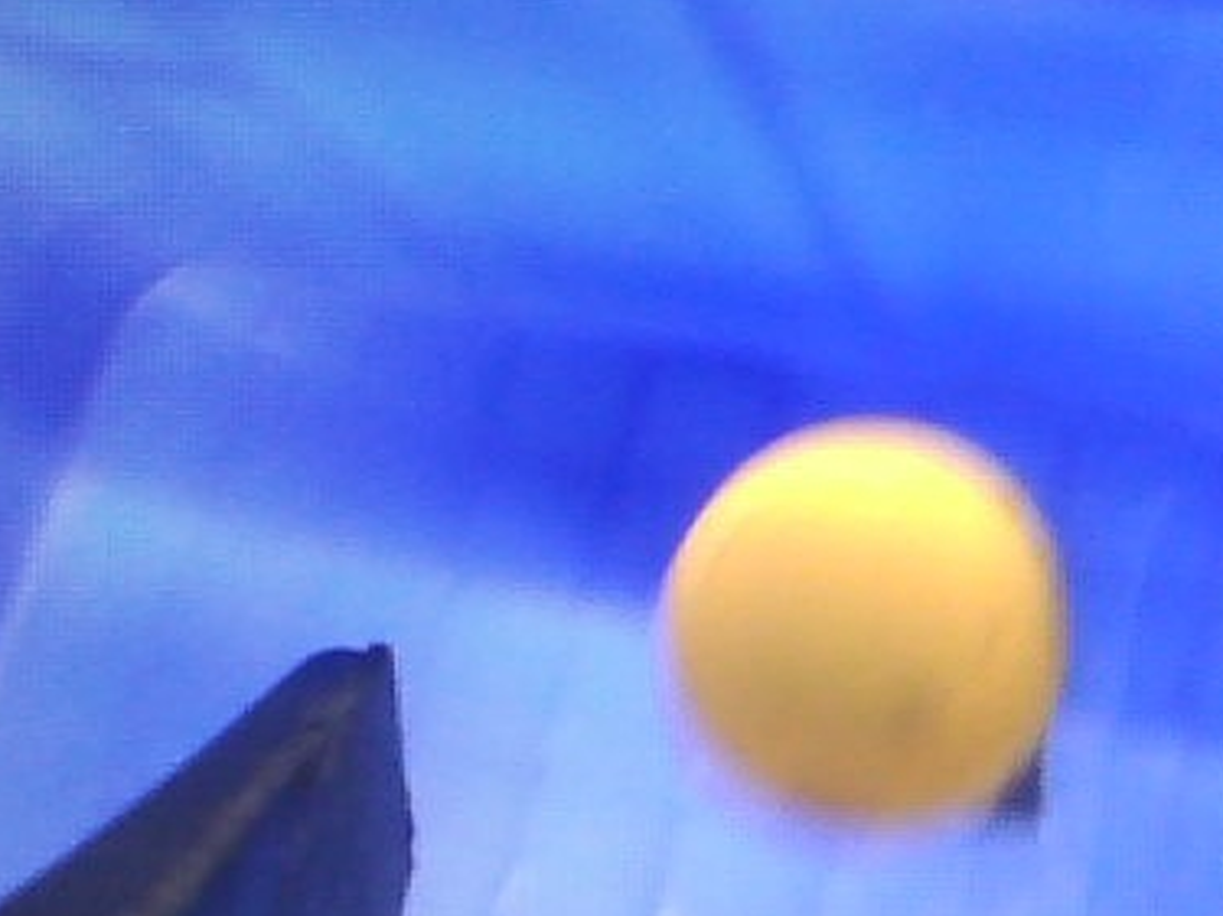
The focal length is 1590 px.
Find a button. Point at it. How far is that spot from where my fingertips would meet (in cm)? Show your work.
Where the fingertips would meet: pixel (824, 749), depth ≈ 11.7 cm
Button: pixel (869, 617), depth ≈ 13.7 cm
Ahead = object depth - fingertip depth = 13.7 - 11.7 = 2.0 cm
Right of the fingertips ≈ 0.4 cm
Down from the fingertips ≈ -0.6 cm
Distance = √(ahead² + right² + down²) = √(2.0² + 0.4² + (-0.6)²) = 2.1 cm
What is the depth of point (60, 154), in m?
0.213
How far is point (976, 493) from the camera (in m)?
0.146
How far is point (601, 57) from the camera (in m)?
0.147
